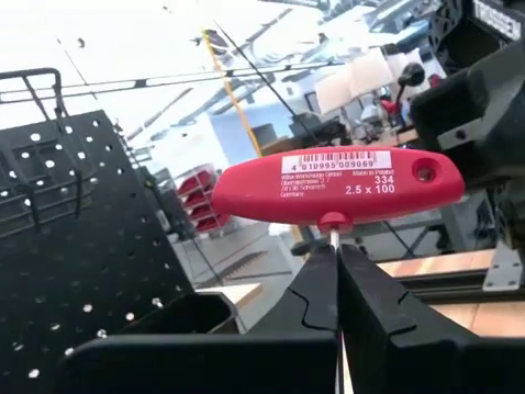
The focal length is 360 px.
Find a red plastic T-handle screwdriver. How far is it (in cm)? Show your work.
Position in the image: (337, 190)
Endpoints: (212, 194), (465, 183)
Size in the image = sqrt((465 - 212)^2 + (194 - 183)^2) = 253 px
Actual size: about 7.9 cm
Depth = focal length * actual size / size in the image = 360 * 7.9 / 253 = 11.2 cm
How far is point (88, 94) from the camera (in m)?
3.363
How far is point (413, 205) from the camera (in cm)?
10.8
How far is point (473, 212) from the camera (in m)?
2.258
